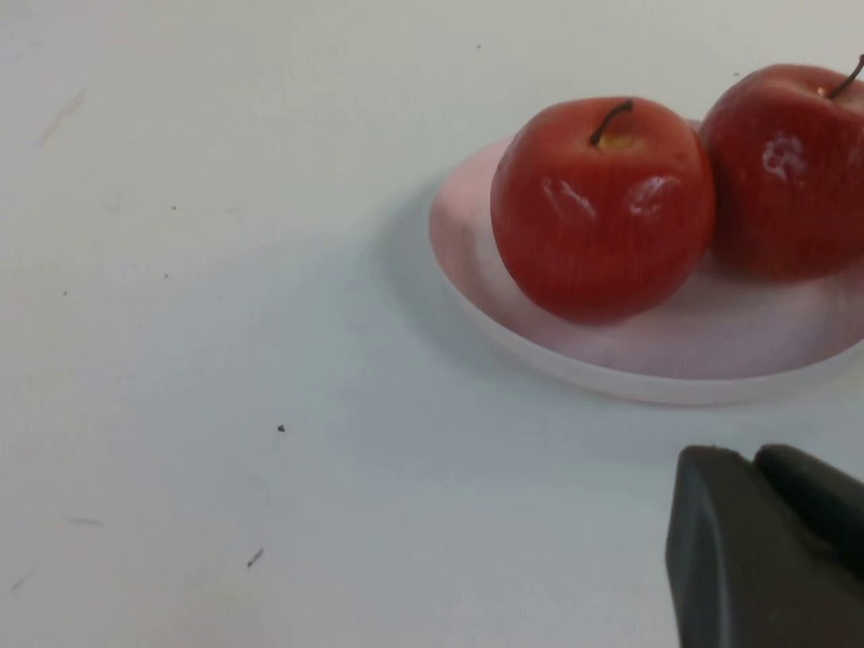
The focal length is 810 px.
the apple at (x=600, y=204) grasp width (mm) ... 77
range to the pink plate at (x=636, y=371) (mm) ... 295
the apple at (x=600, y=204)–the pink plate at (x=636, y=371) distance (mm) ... 67
